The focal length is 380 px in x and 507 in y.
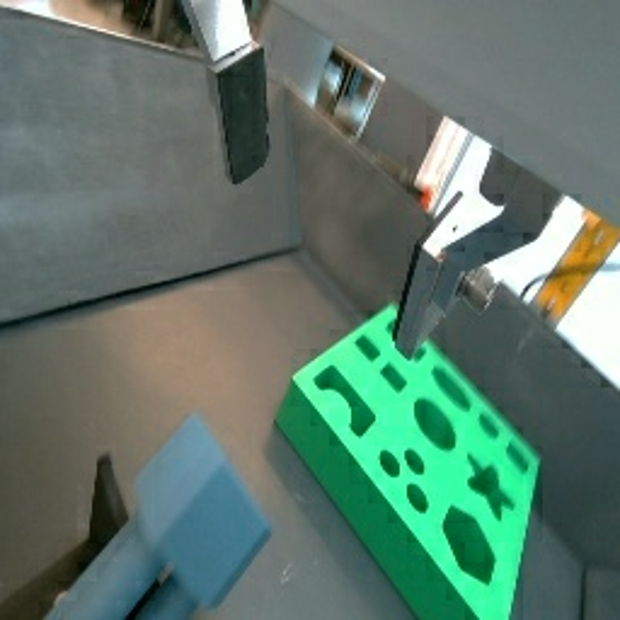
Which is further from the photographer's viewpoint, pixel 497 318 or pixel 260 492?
pixel 497 318

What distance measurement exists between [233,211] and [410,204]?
0.25 meters

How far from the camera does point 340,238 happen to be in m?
0.60

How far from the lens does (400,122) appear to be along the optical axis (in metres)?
0.67

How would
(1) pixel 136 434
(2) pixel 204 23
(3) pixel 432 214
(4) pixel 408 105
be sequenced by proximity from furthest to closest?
(4) pixel 408 105 → (3) pixel 432 214 → (1) pixel 136 434 → (2) pixel 204 23

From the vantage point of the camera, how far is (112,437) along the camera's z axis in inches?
11.99

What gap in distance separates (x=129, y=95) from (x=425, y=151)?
46.2 cm

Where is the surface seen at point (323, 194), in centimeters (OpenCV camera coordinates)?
(3.3, -13.9, 60.9)

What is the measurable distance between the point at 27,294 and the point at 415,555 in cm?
37.4

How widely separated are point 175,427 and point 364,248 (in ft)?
1.15

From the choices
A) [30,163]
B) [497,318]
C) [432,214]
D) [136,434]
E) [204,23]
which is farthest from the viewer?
[432,214]

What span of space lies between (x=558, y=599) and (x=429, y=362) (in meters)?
0.23

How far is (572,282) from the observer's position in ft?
1.57

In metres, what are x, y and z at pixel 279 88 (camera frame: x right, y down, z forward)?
(-0.038, -0.273, 0.617)

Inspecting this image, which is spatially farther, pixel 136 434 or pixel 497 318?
pixel 497 318

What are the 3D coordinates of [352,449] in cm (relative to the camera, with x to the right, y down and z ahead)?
(4.4, 9.3, 33.7)

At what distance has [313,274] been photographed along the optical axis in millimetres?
598

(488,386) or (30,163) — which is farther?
(488,386)

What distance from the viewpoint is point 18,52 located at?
0.34 meters

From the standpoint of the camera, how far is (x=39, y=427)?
0.934ft

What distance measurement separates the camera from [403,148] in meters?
0.67

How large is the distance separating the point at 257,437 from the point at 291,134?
41.1 cm

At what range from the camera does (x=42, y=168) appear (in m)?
0.35
